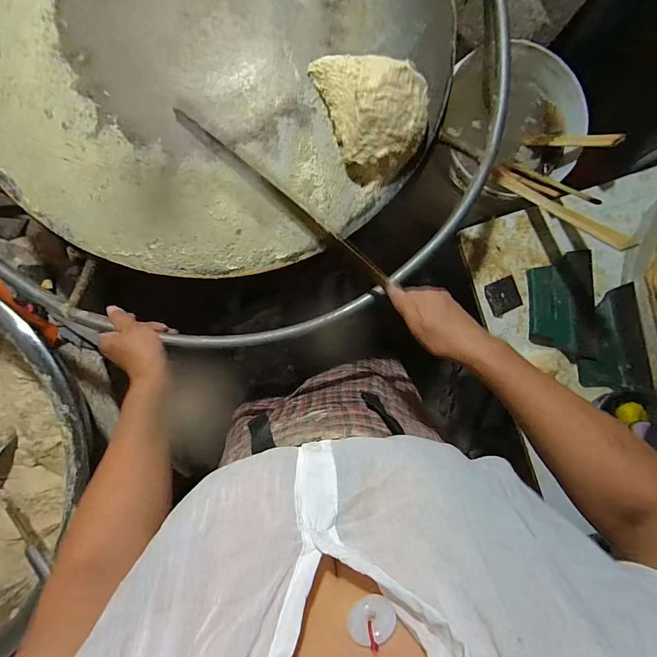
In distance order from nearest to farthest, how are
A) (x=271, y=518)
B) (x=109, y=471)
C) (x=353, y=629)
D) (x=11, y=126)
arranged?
(x=353, y=629) < (x=271, y=518) < (x=109, y=471) < (x=11, y=126)

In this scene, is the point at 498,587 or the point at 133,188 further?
the point at 133,188

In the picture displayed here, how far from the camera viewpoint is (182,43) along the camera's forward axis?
468mm

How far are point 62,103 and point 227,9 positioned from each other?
23.6 centimetres

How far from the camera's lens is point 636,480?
0.987 feet

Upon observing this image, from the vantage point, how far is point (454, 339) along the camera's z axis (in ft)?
1.364

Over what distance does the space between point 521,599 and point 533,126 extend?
2.887ft

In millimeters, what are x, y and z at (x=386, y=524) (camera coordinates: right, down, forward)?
(34, 114, 220)

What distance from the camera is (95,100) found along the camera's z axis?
467mm

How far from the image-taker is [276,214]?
19.09 inches

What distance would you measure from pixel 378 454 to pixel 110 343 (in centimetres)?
37.7

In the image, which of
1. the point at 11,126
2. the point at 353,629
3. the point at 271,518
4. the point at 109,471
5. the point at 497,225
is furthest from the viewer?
the point at 497,225

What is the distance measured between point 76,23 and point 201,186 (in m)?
0.247

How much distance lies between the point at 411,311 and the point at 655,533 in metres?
0.276

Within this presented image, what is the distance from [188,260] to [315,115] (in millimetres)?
247

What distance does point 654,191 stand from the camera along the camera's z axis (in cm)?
71.1

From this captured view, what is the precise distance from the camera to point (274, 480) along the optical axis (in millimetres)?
252

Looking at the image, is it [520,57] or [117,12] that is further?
[520,57]

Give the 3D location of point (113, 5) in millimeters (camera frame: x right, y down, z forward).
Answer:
(-265, -399, 466)

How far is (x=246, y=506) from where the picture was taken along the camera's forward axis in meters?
0.237

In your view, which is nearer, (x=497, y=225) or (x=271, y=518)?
(x=271, y=518)

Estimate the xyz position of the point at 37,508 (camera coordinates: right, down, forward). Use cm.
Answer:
(-47.3, 29.3, 61.5)

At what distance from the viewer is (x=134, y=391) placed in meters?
0.437
